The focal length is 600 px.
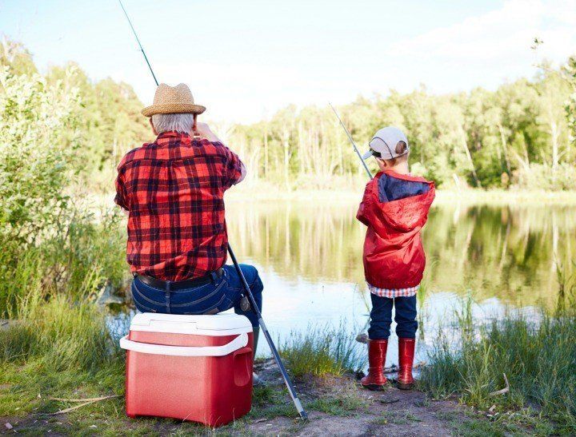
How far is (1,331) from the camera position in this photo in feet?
12.2

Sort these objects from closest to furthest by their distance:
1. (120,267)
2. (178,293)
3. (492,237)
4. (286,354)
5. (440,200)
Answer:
(178,293)
(286,354)
(120,267)
(492,237)
(440,200)

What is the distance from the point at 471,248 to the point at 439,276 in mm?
3824

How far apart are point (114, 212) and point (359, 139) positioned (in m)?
41.1

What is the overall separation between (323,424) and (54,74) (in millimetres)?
26183

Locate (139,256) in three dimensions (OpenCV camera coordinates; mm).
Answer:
(-690, 179, 2768)

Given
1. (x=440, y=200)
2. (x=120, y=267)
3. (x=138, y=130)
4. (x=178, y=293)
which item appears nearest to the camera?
(x=178, y=293)

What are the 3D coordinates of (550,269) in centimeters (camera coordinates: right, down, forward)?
(457, 89, 1038)

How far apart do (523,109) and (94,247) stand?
38.5 m

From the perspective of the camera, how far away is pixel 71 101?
5.51 meters

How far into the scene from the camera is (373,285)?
351cm

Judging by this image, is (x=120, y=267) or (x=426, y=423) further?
(x=120, y=267)

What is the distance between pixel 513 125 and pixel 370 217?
40577mm

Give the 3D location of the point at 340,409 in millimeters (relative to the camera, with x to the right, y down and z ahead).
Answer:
(267, 975, 3033)

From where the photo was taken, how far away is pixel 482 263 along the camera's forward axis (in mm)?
11102

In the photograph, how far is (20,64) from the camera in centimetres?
695

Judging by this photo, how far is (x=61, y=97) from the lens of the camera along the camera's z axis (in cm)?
579

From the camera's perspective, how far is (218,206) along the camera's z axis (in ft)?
9.23

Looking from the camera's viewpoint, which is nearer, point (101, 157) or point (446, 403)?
point (446, 403)

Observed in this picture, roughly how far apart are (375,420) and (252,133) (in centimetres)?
5208

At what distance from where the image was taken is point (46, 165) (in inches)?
202

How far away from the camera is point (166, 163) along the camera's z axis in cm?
275
